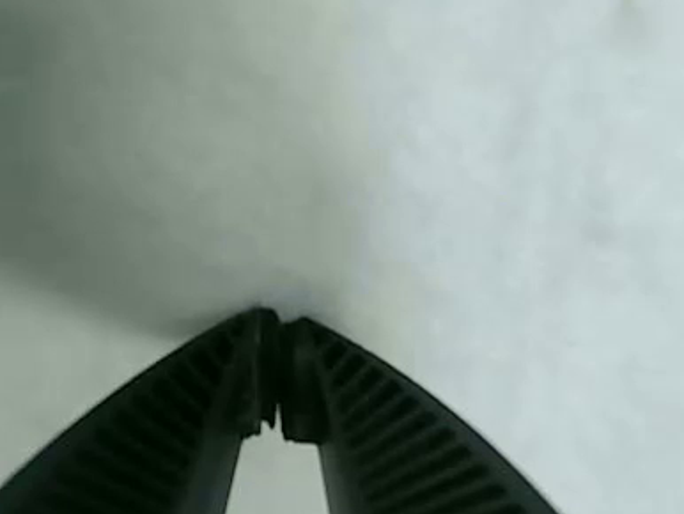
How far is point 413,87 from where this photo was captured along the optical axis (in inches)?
5.01

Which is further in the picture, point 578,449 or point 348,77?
point 578,449

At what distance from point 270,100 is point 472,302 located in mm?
54

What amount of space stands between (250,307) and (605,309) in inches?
2.58

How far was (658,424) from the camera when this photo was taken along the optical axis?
168 millimetres

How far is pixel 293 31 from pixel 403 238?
4.2cm

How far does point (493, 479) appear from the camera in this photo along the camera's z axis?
99 millimetres

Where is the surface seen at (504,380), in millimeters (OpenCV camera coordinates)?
(32, 24, 162)

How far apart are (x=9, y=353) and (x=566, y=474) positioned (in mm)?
117

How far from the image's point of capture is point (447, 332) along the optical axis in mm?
154

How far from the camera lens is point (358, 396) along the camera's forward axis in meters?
0.114

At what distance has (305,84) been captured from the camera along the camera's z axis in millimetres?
126

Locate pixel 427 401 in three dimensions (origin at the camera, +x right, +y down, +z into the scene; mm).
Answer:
(12, 20, 113)

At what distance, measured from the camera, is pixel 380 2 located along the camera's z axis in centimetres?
12.0

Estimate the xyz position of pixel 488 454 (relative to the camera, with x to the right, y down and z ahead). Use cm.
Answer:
(1.8, 2.5, 10.3)

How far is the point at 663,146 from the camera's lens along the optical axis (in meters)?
0.135

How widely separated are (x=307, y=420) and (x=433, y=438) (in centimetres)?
2.4

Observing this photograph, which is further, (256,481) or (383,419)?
(256,481)

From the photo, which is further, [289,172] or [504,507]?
[289,172]

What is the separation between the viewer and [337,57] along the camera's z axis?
0.124 meters
